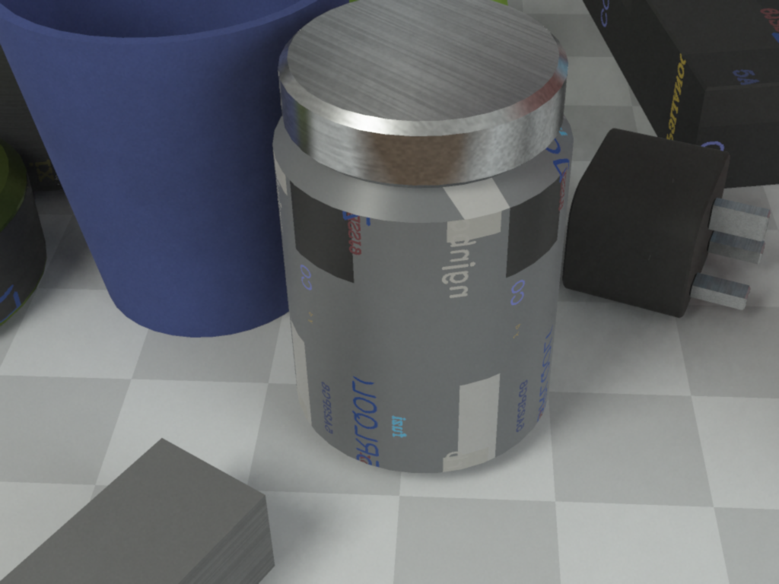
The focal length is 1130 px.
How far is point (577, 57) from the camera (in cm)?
43.4
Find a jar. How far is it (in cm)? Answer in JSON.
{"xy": [423, 226], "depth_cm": 22.0}
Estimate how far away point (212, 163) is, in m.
0.268
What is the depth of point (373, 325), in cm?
23.9
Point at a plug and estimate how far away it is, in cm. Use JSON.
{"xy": [658, 225], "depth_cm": 29.5}
